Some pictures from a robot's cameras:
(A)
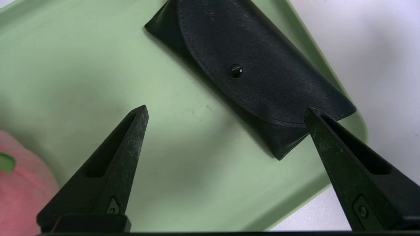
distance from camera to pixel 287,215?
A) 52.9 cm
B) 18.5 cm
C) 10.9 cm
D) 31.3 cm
B)
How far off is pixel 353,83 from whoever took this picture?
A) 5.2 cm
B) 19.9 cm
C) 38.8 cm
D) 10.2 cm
B)
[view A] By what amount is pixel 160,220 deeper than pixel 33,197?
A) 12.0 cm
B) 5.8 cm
B)
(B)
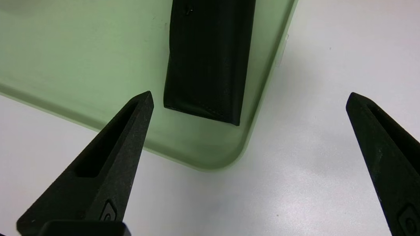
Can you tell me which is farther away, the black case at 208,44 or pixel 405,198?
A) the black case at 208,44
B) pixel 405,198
A)
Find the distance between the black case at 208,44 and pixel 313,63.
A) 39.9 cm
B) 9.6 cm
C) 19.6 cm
B)
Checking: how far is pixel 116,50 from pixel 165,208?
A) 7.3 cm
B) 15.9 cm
B)
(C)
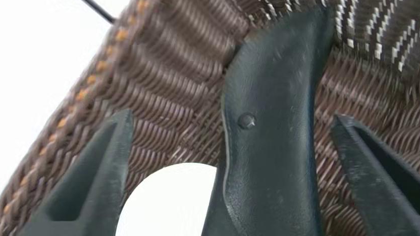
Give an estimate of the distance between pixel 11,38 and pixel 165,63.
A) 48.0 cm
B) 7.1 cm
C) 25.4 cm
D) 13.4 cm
C)
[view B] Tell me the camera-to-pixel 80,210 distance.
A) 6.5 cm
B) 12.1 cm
A)
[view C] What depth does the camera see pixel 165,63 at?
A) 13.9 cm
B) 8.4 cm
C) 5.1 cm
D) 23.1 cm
D)
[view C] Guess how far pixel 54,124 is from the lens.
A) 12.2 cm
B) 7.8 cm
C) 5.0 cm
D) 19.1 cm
D)
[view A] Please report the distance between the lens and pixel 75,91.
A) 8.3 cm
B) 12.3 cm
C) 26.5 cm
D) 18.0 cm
D)
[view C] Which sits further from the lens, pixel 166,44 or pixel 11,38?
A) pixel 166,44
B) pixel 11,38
B)
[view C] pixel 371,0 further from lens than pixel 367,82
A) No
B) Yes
A)
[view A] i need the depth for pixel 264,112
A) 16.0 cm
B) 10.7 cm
A)
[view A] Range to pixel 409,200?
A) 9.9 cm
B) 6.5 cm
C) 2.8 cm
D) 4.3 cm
B)
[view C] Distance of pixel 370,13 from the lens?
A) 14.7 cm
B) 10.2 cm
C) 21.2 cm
C)
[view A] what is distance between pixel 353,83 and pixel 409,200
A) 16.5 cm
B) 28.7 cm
A)
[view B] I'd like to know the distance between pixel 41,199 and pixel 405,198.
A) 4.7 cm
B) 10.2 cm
B)
